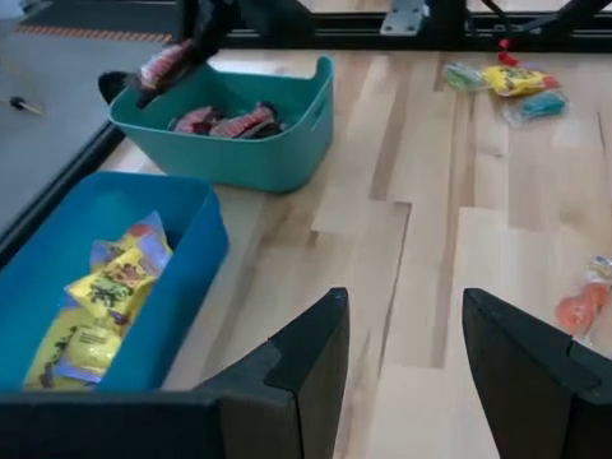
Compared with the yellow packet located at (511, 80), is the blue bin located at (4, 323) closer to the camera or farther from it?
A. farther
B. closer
B
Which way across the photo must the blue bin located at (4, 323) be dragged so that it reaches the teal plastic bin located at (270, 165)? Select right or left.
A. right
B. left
A
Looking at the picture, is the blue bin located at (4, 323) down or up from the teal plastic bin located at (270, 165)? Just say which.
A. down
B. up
A
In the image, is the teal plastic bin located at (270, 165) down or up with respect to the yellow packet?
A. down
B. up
A
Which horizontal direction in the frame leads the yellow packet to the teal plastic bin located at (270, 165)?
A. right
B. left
B
